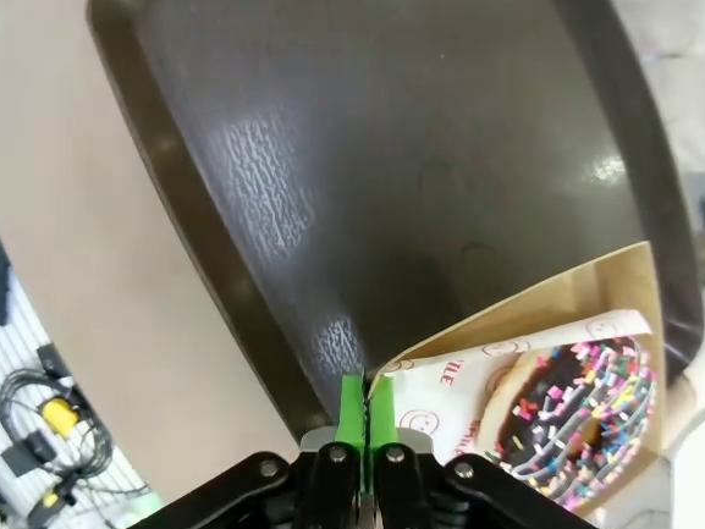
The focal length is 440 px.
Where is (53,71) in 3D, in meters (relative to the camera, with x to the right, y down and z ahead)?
(-0.345, -0.229, 0.396)

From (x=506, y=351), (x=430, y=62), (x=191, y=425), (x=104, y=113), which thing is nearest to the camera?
(x=506, y=351)

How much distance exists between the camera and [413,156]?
0.27 meters

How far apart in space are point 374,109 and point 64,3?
43.2 centimetres

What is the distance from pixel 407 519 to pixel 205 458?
1.636ft

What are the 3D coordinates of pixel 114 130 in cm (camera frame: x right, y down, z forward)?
(-25.7, -14.8, 41.7)

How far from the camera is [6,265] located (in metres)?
0.56

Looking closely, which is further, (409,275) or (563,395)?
(409,275)

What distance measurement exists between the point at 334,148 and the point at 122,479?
717 mm

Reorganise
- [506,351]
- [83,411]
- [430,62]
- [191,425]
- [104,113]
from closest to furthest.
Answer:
[506,351]
[430,62]
[104,113]
[191,425]
[83,411]

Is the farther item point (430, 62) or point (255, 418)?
point (255, 418)

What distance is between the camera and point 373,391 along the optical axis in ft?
0.46

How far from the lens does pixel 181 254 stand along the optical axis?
44.8 centimetres

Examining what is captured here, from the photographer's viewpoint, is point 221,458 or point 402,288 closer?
point 402,288

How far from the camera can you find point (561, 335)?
0.539 feet

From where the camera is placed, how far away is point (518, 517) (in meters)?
0.08

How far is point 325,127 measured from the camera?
0.26 m

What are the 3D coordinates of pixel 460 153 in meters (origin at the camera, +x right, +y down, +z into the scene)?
(0.069, -0.072, 0.273)

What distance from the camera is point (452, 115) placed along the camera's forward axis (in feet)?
0.88

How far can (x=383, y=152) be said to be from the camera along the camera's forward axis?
269 millimetres

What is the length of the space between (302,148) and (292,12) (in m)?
0.09

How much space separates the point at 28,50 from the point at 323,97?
42.3 cm

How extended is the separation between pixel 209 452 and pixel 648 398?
0.48 m
